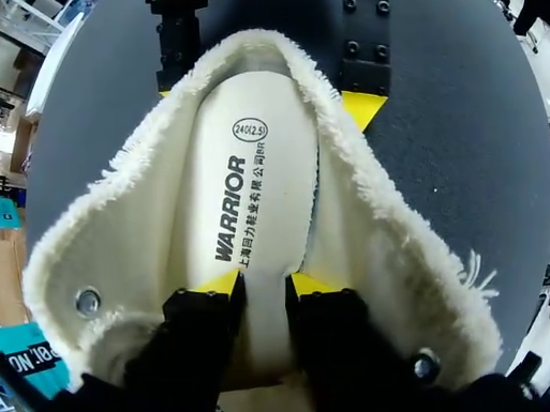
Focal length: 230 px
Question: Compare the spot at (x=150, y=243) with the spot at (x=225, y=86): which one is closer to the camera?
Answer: That would be the spot at (x=150, y=243).

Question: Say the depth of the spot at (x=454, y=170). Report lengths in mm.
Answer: About 101 millimeters.

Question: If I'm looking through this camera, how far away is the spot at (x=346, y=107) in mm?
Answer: Depth: 87 millimeters.

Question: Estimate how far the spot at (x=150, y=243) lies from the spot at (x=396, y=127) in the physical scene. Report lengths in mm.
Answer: Around 134 millimeters.

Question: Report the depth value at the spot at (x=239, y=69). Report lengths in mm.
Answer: Close to 99 millimeters.

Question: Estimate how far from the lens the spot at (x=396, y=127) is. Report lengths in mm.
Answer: Close to 109 millimeters.

